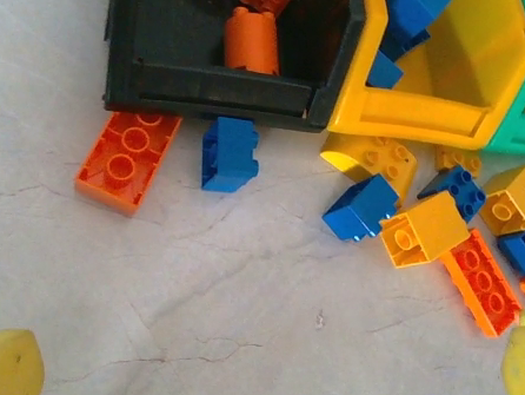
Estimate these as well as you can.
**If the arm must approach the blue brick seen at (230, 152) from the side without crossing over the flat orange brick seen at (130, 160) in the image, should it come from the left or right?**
right

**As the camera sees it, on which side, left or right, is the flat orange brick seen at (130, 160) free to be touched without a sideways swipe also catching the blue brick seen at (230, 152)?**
left

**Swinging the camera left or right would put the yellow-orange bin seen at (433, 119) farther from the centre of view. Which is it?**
left

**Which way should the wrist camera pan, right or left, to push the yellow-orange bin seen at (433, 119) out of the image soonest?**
left

